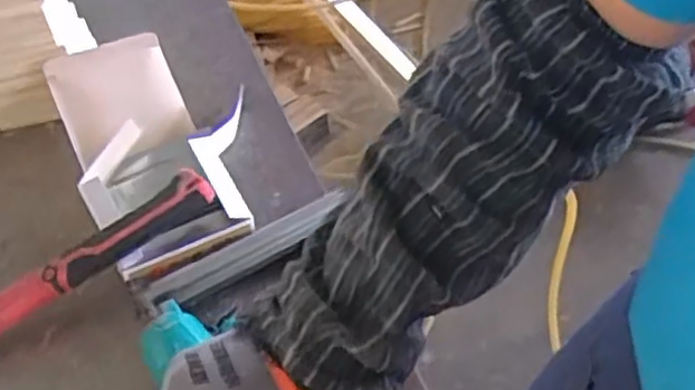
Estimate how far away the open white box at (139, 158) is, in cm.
76.4
